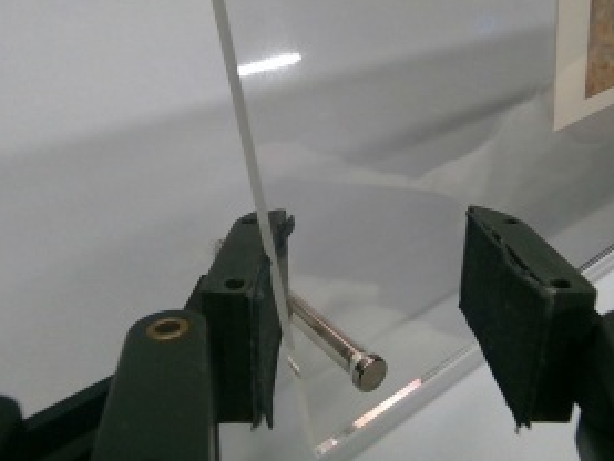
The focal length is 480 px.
[request] Please report the distance between the lens and the surface at column 267, row 455. A rough figure will do.
[reply] 12 cm
[request] Do you think the surface at column 548, row 280 or the surface at column 14, row 242 is closer to the camera?
[reply] the surface at column 548, row 280
[request] which of the surface at column 72, row 173 and the surface at column 72, row 351 does the camera see from farther away
[reply] the surface at column 72, row 173
[request] Give an estimate of the distance between the surface at column 267, row 455 and the surface at column 5, row 287. A rough figure will do.
[reply] 8 cm
[request] Need the closer of the surface at column 5, row 287 and the surface at column 156, row 193 to the camera.
[reply] the surface at column 5, row 287
[request] What is the distance between the surface at column 548, row 280 and the surface at column 156, row 193, measured point to point? A rough figure will do.
[reply] 12 cm
